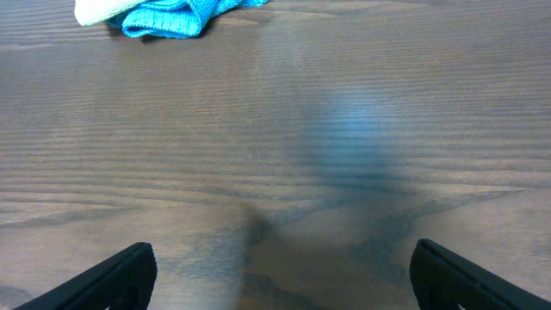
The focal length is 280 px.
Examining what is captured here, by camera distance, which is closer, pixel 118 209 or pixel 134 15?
pixel 118 209

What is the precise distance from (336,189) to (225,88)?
12.6 cm

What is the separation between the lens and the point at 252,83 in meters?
0.235

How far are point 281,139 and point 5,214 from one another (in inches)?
8.35

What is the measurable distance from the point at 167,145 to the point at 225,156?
0.161ft

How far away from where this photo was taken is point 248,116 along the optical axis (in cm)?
22.0

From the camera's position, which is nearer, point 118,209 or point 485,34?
point 118,209

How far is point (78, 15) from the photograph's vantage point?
0.800 ft

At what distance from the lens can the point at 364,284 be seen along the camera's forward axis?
157mm

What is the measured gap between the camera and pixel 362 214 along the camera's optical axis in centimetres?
17.5

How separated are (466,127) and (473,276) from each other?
16.3 cm

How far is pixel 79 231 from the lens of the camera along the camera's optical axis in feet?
0.630

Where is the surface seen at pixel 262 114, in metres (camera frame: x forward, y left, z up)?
(0.219, 0.012, 0.032)

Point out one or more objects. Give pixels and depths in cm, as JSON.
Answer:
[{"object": "teal cloth", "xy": [173, 18], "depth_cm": 25.5}]

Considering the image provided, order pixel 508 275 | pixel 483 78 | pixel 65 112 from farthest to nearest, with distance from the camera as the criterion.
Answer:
pixel 65 112, pixel 483 78, pixel 508 275

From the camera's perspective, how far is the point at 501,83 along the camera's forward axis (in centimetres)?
20.7

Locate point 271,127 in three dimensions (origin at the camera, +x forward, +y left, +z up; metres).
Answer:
(0.213, 0.005, 0.022)

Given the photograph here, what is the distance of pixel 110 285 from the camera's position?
7.4cm
